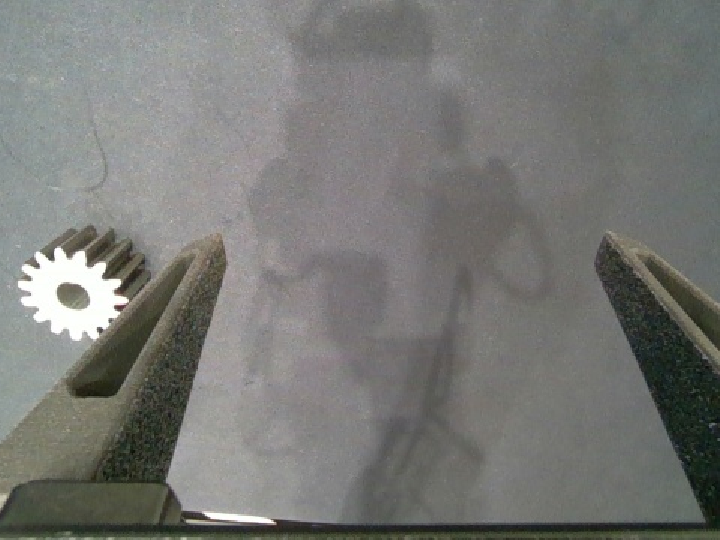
Question: How far off is the spot at pixel (119, 380) from whoever took this picture?
Answer: 3.3 in.

Question: Tell me how far it is between the spot at pixel (392, 317) and the spot at pixel (119, 380).
Answer: 8.0 in.

Question: Which object lies further away from the lens, the spot at pixel (312, 258) or the spot at pixel (149, 62)?
Answer: The spot at pixel (312, 258).

Question: Roughly how far is the spot at pixel (213, 207) from the spot at pixel (149, 62) in the actual scene?
Answer: 2.8 in.

Question: The spot at pixel (392, 317) — depth?
Answer: 10.9 in.

Question: In this picture, how far from the camera is the spot at pixel (501, 126)?
Answer: 9.2 in.

Question: Between the spot at pixel (501, 126) and the spot at pixel (312, 258), how far is it?
Answer: 4.6 in.

